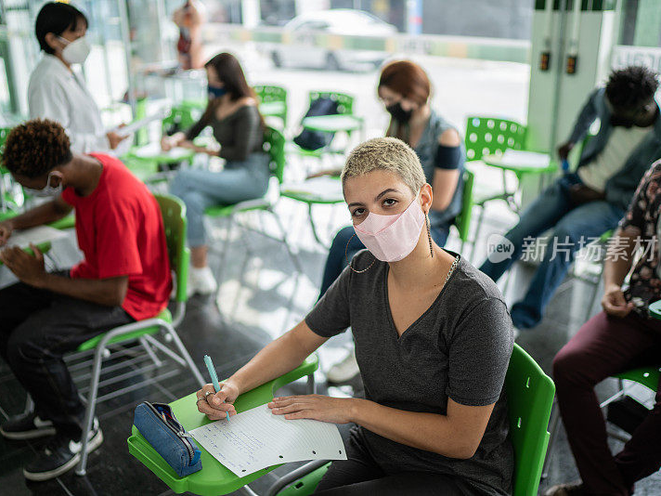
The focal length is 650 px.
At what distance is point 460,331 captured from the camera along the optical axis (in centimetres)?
139

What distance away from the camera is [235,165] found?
157 inches

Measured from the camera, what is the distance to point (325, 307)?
5.46 ft

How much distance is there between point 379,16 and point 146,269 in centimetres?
371

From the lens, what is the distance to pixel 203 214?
385 centimetres

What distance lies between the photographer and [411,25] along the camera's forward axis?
5185mm

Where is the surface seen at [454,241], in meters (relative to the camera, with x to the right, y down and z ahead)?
(0.87, -0.05, 4.61)

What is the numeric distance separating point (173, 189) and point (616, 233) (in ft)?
8.28

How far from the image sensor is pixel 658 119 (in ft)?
10.3

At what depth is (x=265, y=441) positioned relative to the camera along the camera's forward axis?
1.39 m

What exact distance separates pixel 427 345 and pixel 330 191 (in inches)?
78.7

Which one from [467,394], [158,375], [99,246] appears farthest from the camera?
[158,375]

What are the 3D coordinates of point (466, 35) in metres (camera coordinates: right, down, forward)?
(1.00, -1.56, 4.81)

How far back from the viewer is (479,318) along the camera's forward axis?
4.49 ft

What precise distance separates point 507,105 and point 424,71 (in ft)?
8.53

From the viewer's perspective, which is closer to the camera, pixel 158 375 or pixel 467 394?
pixel 467 394

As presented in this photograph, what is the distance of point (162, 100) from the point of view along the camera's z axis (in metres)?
6.93

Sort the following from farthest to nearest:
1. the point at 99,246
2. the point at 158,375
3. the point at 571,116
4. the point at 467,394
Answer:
the point at 571,116 > the point at 158,375 > the point at 99,246 > the point at 467,394

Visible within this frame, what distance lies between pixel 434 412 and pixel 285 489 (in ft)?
1.39

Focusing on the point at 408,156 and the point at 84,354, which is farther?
the point at 84,354

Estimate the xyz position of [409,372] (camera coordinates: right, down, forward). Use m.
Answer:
(0.18, 0.28, 1.48)

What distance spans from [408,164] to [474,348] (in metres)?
0.42
